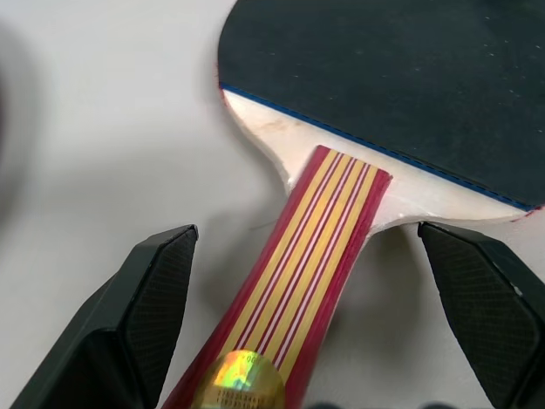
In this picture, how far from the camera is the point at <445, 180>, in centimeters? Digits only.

11.6

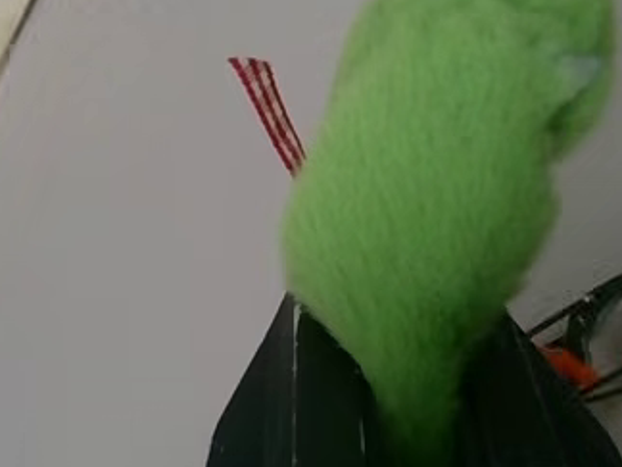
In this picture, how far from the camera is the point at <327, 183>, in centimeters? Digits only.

7.0

